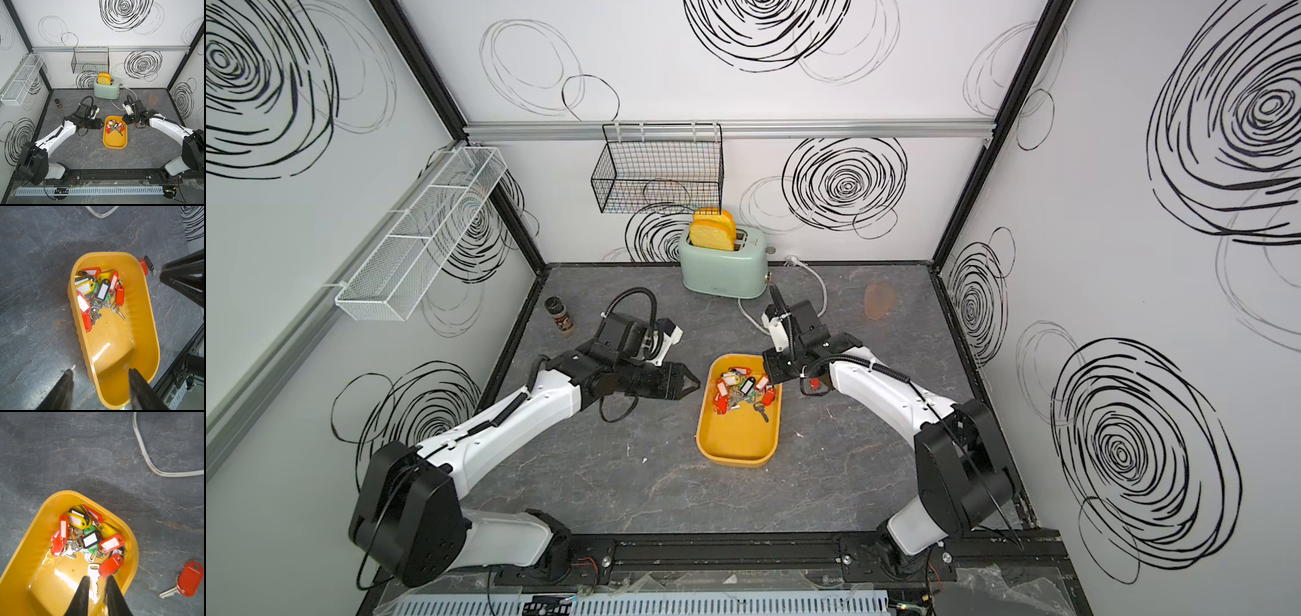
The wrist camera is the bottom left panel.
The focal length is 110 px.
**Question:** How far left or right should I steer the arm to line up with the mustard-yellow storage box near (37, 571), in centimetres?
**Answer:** 12.7 centimeters left.

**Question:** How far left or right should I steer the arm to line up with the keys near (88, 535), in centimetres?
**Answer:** 1.9 centimeters left.

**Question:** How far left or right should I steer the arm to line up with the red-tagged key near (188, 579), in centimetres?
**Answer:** 13.1 centimeters right.

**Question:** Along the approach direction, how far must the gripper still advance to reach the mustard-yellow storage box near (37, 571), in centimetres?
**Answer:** Approx. 9.8 centimeters.

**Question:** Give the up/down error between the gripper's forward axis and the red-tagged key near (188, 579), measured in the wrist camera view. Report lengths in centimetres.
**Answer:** 6.7 centimeters down.

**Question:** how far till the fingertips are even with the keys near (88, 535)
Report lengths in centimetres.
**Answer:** Approx. 10.8 centimeters.

